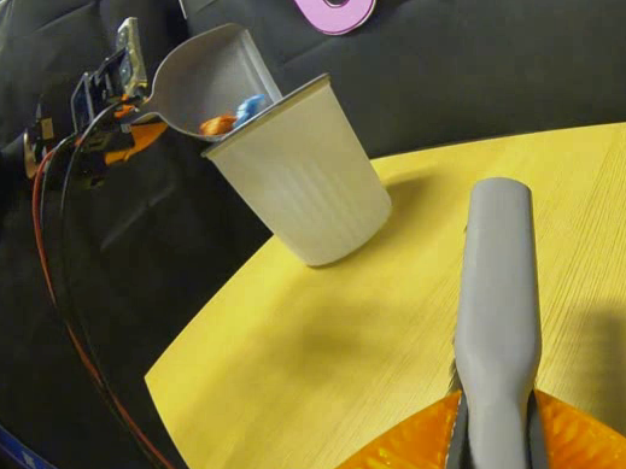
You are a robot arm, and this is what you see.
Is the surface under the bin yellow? Yes, it's yellow.
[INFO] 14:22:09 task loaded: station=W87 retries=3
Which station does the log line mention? The log line gives the station as W87.
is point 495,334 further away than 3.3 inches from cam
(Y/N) Y
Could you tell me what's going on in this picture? A grey scoop attached to some wired hardware is held at the rim of a whitish bin, with small orange and blue items at the opening. The bin is on a yellow wood-grain surface against a dark backdrop. In the foreground, a grey handle-like piece sticks up between bright orange parts.
